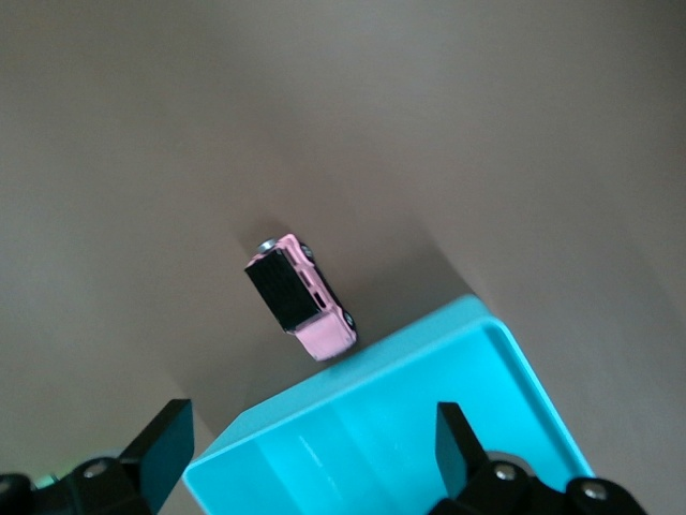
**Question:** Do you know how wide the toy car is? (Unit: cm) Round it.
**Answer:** 6 centimeters.

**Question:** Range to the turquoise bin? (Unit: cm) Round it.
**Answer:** 45 centimeters.

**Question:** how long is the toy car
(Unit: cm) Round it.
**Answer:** 13 centimeters.

